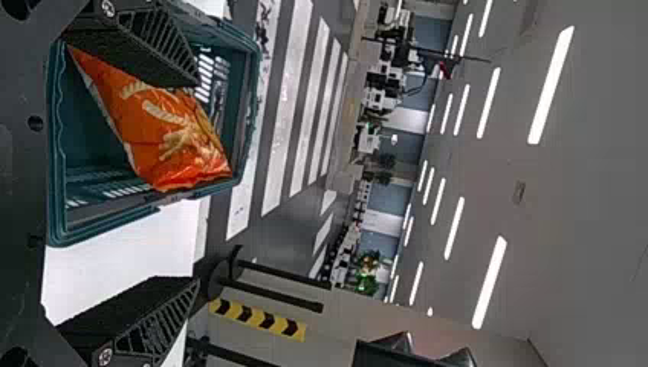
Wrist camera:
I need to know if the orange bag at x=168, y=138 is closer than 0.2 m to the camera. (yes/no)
No.
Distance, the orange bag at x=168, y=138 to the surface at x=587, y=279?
3.00 m.
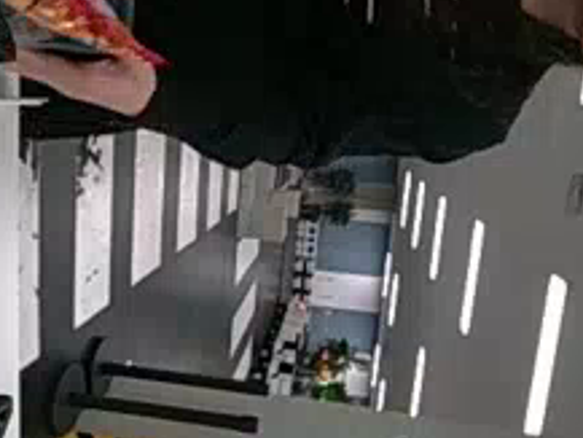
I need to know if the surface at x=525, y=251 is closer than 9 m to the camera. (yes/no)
Yes.
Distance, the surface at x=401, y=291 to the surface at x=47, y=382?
9.95 m.
